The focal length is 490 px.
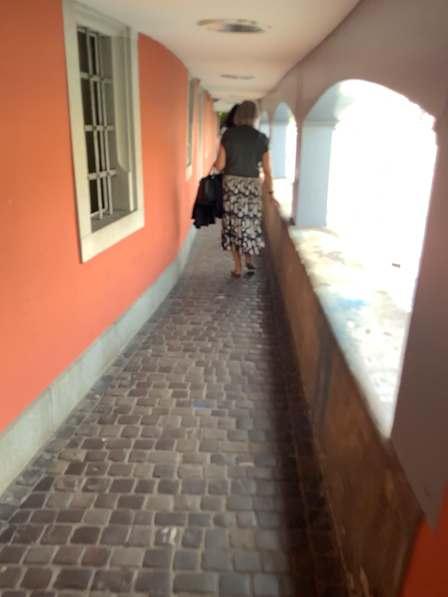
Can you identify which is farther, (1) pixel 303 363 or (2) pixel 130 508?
(1) pixel 303 363

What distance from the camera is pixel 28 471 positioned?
7.03 ft

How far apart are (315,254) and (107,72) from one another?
5.94ft

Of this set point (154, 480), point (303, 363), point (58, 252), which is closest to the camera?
point (154, 480)

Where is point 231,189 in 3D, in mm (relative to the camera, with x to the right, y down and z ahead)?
(74, -959, 4578)

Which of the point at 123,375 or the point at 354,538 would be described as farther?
the point at 123,375

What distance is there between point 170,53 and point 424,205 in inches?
122

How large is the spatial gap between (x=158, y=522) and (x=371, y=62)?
1.92 metres

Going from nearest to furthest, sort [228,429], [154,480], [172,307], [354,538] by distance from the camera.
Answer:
[354,538] → [154,480] → [228,429] → [172,307]

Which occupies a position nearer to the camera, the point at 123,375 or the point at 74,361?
the point at 74,361

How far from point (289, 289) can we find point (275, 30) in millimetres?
1562

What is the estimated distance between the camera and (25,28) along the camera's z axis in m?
1.88

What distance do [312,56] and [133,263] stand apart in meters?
1.84

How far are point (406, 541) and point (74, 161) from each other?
2.12m

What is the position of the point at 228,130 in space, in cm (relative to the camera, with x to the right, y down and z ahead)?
(5, -146, 447)

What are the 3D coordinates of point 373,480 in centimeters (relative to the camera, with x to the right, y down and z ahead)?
(44, 56, 145)

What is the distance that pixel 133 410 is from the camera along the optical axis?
8.55 feet

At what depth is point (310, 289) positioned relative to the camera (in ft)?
9.84

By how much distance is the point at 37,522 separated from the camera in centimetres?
188

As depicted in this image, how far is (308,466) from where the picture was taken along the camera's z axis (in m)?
2.23

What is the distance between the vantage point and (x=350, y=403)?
184 centimetres

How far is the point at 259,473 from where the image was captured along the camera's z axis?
2168 mm

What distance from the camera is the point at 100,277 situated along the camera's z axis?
287 cm
